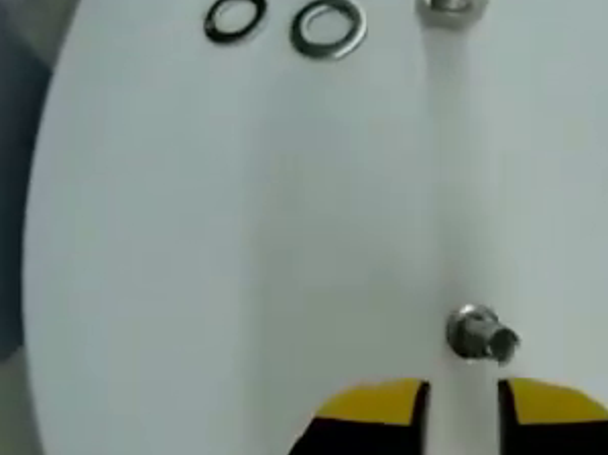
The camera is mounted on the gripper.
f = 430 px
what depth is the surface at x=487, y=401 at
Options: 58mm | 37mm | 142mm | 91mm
142mm

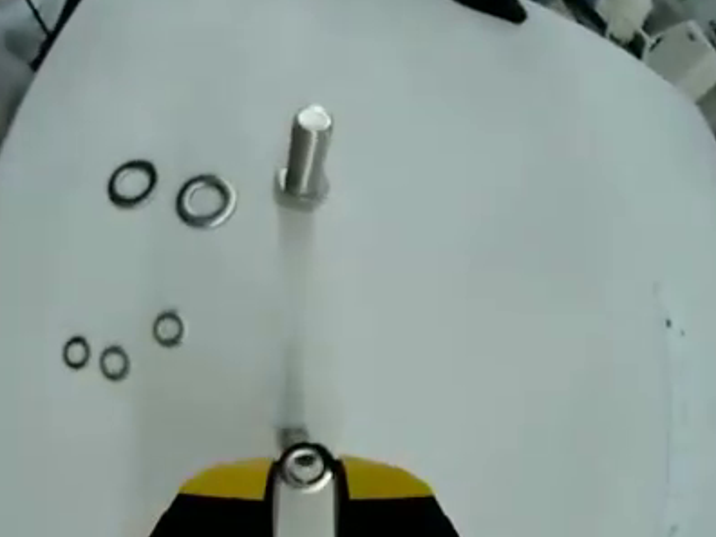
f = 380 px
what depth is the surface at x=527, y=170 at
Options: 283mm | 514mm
283mm

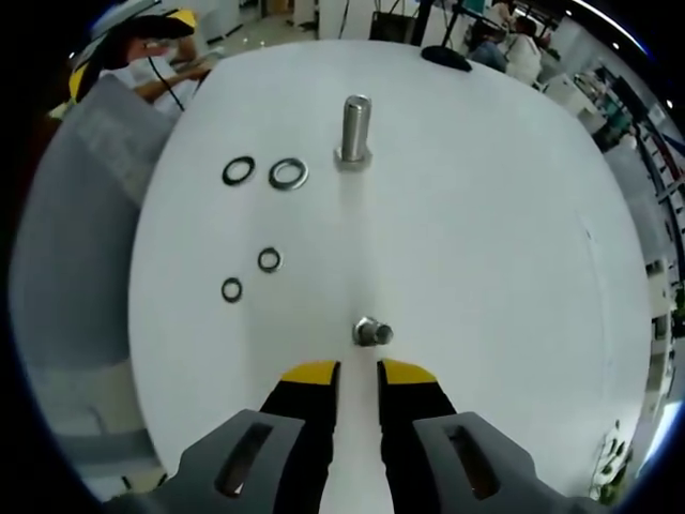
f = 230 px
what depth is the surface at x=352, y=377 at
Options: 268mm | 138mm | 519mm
138mm

